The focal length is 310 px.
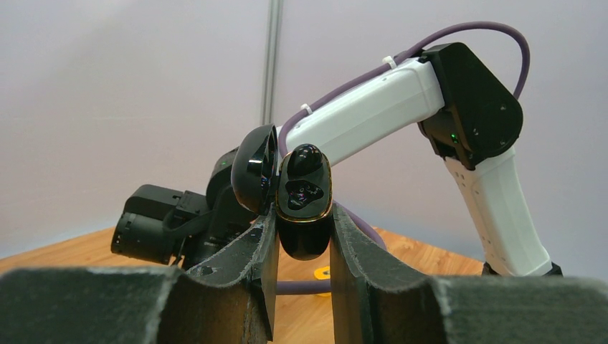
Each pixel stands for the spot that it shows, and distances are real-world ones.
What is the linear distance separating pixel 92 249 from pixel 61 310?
0.692 meters

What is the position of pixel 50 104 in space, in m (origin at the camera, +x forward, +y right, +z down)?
(0.556, -0.470, -0.127)

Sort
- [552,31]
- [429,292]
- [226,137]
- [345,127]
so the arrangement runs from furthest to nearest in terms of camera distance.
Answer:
[226,137] → [552,31] → [345,127] → [429,292]

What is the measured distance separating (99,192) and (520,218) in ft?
2.485

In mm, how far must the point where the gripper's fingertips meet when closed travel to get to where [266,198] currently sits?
37

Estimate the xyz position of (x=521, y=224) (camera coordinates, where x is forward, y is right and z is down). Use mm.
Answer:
(360, 249, 58)

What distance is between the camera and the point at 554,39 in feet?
2.000

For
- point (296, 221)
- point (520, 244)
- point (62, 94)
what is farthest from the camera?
point (62, 94)

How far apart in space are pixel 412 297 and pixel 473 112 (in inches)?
11.64

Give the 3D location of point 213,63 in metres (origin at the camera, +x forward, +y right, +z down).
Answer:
(0.823, -0.257, -0.298)

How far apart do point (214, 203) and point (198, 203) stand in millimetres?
39

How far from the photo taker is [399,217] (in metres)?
0.840

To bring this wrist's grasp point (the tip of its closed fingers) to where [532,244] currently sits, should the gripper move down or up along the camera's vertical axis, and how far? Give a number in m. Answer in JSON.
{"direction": "down", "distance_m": 0.067}

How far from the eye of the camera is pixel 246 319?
0.067 m

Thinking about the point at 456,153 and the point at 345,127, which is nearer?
the point at 345,127

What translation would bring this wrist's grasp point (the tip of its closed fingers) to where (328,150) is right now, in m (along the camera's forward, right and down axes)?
(0.145, 0.020, -0.040)

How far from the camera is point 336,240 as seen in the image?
0.338 feet

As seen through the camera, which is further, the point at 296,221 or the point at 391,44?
the point at 391,44

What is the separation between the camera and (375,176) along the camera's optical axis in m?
0.858

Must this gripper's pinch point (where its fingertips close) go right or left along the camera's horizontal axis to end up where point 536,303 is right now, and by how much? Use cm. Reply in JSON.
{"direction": "right", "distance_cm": 2.7}

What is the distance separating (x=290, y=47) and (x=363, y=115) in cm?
74.2

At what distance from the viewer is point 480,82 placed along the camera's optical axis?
0.281 metres

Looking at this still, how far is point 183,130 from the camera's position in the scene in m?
0.794

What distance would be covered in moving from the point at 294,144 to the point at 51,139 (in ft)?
1.786

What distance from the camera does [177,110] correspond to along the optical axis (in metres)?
0.769

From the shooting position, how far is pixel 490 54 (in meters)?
0.674

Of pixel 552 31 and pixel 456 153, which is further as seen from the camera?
pixel 552 31
